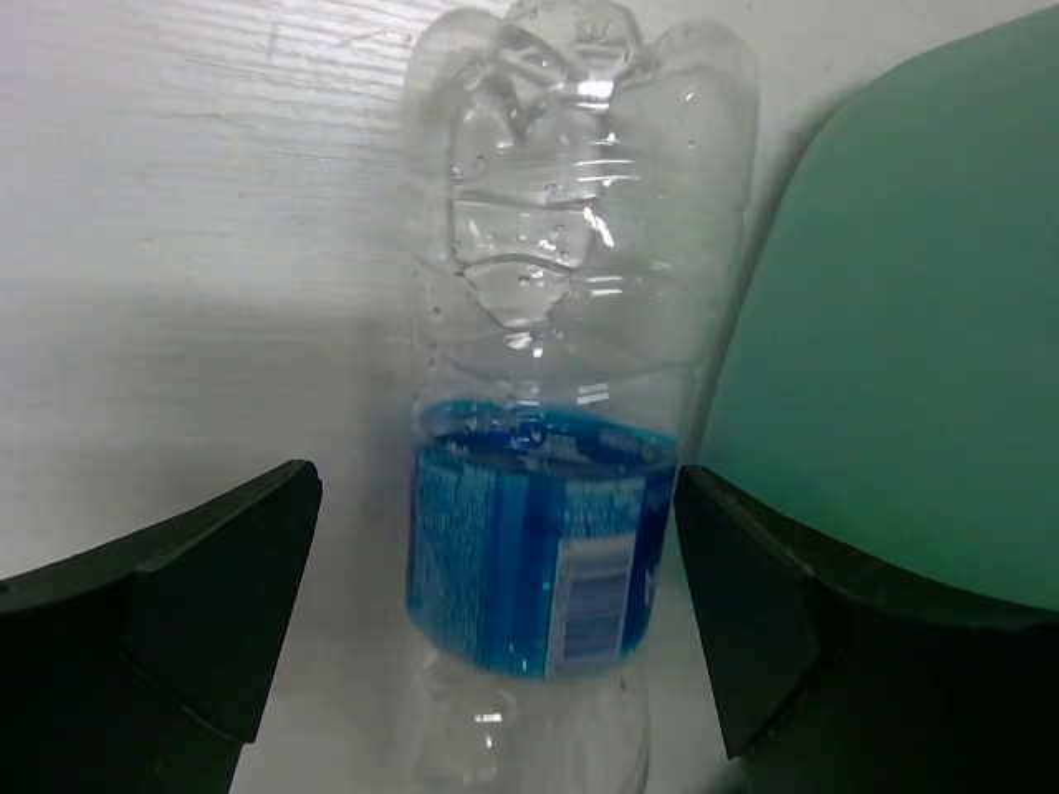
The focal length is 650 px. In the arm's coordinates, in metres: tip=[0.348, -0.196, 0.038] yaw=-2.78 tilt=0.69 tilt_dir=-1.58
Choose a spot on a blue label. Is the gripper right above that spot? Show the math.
Blue label: pixel (541, 505)
Spot straight below the gripper: (493, 476)
Error right in the image ≈ 0.002 m
Error up in the image ≈ 0.005 m, ignoring height (the point only appears below the landing spot because of the viewpoint)
Image right, in the arm's axes = (cos(yaw), sin(yaw)) = (cos(-2.78), sin(-2.78)) = (-0.935, -0.354)
Image up, in the arm's axes = (-sin(yaw), cos(yaw)) = (0.354, -0.935)
Move = error right × image right + error up × image up = 0.002 × (-0.935, -0.354) + 0.005 × (0.354, -0.935) = (0.000, -0.005) m
Goal = tip + move = (0.348, -0.196) + (0.000, -0.005) = (0.348, -0.201) m
Distance to move = √(0.000² + (-0.005)²) = 0.005 m
Lined up (within 0.02 m)? 0.005 < 0.02, so yes
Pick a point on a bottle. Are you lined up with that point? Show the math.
Bottle: pixel (579, 156)
Spot straight below the gripper: (493, 476)
Error right in the image ≈ 0.026 m
Error up in the image ≈ 0.072 m
Image right, in the arm's axes = (cos(yaw), sin(yaw)) = (cos(-2.78), sin(-2.78)) = (-0.935, -0.354)
Image up, in the arm's axes = (-sin(yaw), cos(yaw)) = (0.354, -0.935)
Move = error right × image right + error up × image up = 0.026 × (-0.935, -0.354) + 0.072 × (0.354, -0.935) = (0.001, -0.077) m
Goal = tip + move = (0.348, -0.196) + (0.001, -0.077) = (0.349, -0.273) m
Distance to move = √(0.001² + (-0.077)²) = 0.077 m
Lined up (within 0.02 m)? 0.077 ≥ 0.02, so no
